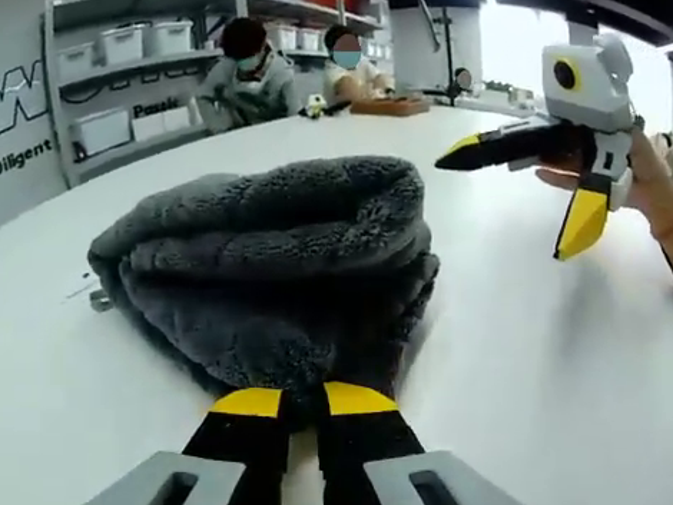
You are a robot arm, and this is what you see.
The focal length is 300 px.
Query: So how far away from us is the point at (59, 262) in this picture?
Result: 249 mm
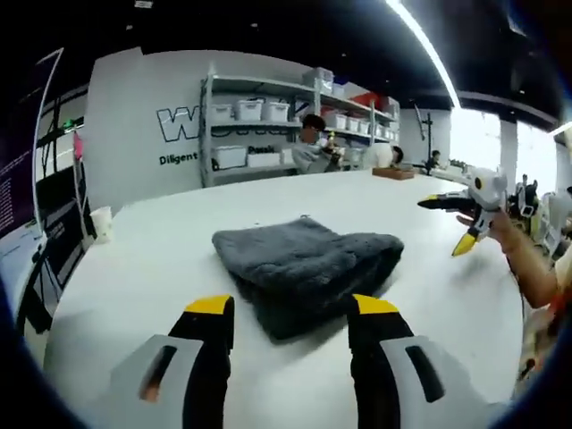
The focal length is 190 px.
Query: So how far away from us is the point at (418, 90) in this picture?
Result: 3293 mm
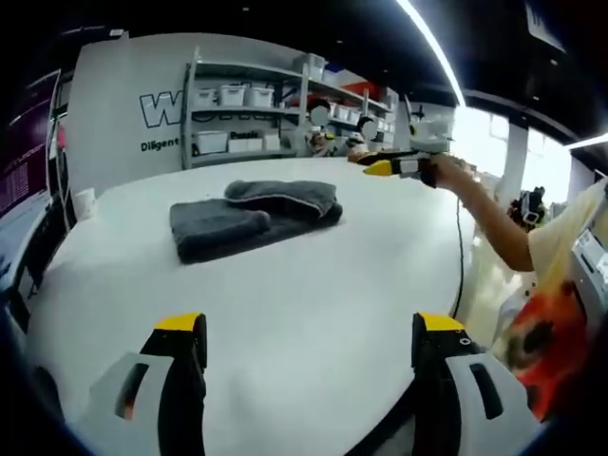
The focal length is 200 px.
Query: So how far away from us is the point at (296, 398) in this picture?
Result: 113 mm
